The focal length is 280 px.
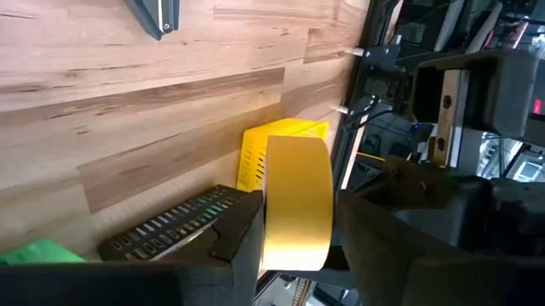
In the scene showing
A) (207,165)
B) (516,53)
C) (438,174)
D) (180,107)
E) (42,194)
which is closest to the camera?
(516,53)

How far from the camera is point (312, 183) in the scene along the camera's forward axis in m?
0.105

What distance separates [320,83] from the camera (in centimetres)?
42.0

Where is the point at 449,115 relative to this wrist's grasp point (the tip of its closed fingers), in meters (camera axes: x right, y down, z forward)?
(0.070, -0.037, 0.019)

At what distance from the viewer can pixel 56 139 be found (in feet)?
0.540

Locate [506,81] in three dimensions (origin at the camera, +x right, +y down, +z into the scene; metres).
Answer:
(0.086, -0.027, 0.102)

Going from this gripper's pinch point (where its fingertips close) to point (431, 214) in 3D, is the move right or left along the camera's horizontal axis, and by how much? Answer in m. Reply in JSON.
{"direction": "right", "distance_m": 0.055}

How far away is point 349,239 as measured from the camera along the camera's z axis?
9.1 centimetres

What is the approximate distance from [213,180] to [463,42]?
97.3cm

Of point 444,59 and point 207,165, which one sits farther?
point 207,165

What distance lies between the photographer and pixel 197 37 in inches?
8.49

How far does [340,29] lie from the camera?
1.313ft

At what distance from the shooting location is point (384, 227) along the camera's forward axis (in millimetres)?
73

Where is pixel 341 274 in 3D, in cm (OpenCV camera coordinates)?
(3.0, 5.6, 12.9)

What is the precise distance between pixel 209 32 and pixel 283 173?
16.8 centimetres

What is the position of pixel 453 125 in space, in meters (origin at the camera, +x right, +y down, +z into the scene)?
(0.082, -0.013, 0.127)

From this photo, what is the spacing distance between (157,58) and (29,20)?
0.234 feet

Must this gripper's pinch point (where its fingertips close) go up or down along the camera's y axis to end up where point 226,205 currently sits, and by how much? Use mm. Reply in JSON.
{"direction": "down", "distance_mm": 31}

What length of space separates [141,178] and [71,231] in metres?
0.059

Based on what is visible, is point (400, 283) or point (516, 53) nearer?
point (400, 283)

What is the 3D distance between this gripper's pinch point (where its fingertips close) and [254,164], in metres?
0.200

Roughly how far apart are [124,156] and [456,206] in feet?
0.691

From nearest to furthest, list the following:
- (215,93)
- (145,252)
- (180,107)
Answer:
(145,252), (180,107), (215,93)

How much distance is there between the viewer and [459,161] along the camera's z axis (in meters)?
0.131

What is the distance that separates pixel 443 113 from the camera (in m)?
0.132

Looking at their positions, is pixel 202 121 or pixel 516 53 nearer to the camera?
pixel 516 53

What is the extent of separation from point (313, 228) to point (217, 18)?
194 millimetres
